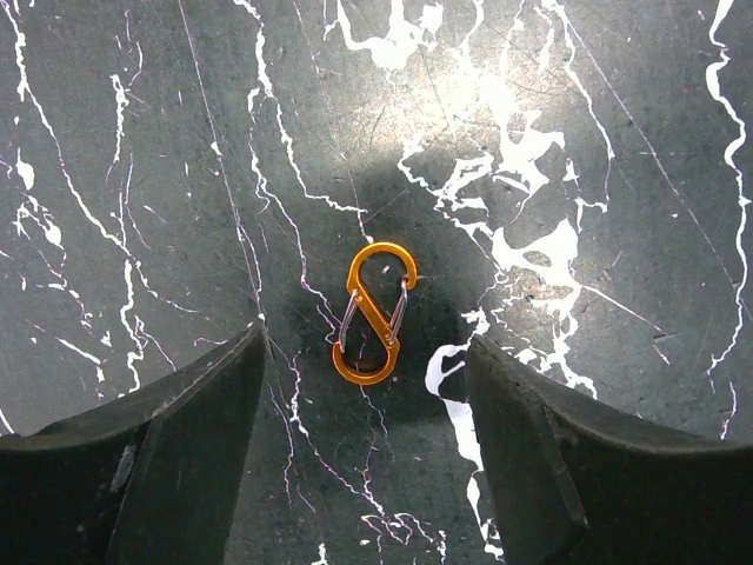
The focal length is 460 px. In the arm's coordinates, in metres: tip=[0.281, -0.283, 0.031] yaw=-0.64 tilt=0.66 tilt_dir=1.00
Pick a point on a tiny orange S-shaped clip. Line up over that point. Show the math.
Tiny orange S-shaped clip: pixel (361, 300)
Going straight down, the gripper lands at: (365, 330)
Gap right in the image ≈ -0.001 m
Gap up in the image ≈ 0.012 m
Image right, in the arm's axes = (cos(yaw), sin(yaw)) = (cos(-0.64), sin(-0.64)) = (0.802, -0.597)
Image up, in the arm's axes = (-sin(yaw), cos(yaw)) = (0.597, 0.802)
Move = gap right · image right + gap up · image up = -0.001 · (0.802, -0.597) + 0.012 · (0.597, 0.802) = (0.006, 0.010) m
New position = tip + move = (0.281, -0.283) + (0.006, 0.010) = (0.287, -0.273) m
Distance to move = √(0.006² + 0.010²) = 0.012 m
Lined up before moving (within 0.02 m)? 0.012 < 0.02, so yes
